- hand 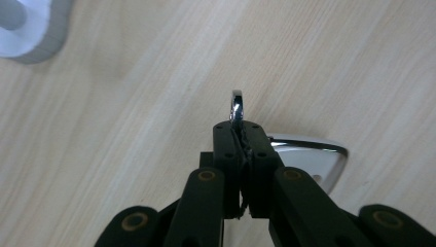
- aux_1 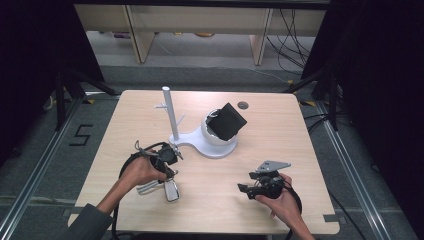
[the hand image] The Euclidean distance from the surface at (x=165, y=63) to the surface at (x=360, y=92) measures 13.7 centimetres.
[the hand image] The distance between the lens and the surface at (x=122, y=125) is 16.1 centimetres.
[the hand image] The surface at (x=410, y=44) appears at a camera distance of 15.0 centimetres.
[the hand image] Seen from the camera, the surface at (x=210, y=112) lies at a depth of 15.8 centimetres.
